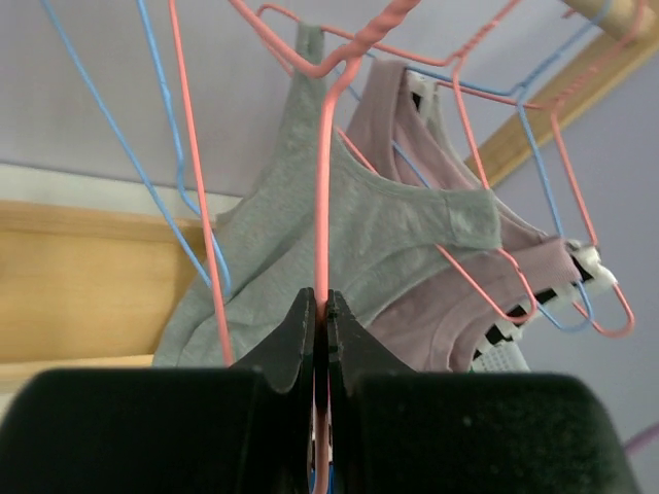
Of the spot at (111, 23) and the spot at (319, 36), the one farther from the camera is the spot at (111, 23).
Of the spot at (45, 152) and the spot at (142, 25), the one farther from the camera is the spot at (45, 152).
Of the spot at (357, 146) and the spot at (330, 298), the one farther from the camera is the spot at (357, 146).
